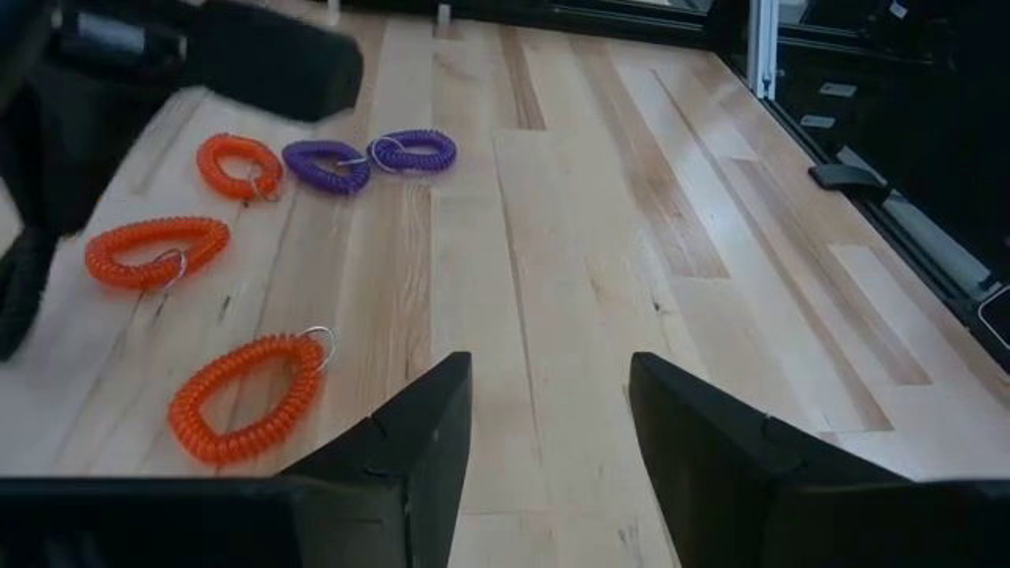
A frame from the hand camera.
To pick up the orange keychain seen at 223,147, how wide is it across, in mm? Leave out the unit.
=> 47
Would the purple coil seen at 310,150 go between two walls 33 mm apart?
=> nope
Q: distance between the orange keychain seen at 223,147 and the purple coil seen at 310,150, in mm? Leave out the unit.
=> 50
